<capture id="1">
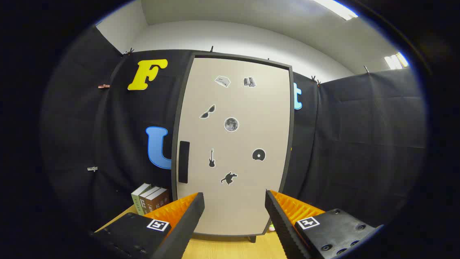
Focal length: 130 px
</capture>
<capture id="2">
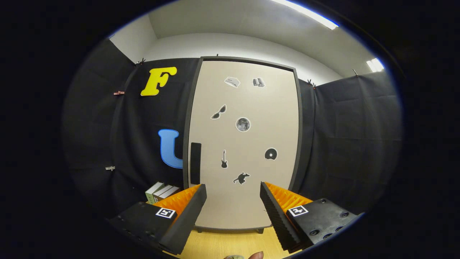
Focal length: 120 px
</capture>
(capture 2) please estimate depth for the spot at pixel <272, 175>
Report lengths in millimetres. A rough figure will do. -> 357mm
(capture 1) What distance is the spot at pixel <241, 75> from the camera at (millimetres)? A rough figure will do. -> 420mm
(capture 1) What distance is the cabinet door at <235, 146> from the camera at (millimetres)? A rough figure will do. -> 407mm
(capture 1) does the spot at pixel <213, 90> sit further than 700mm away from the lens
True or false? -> false
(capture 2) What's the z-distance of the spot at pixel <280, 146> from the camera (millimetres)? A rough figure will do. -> 358mm
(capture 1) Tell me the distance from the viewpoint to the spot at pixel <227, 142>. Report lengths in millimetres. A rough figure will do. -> 407mm
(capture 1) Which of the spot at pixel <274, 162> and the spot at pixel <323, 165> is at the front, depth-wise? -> the spot at pixel <274, 162>
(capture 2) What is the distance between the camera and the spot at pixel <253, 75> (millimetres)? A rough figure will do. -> 359mm
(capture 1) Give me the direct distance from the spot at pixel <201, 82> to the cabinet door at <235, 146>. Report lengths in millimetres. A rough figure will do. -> 265mm
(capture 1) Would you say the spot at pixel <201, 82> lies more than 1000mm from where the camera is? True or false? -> false
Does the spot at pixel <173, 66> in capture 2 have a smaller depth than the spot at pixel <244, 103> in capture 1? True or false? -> false
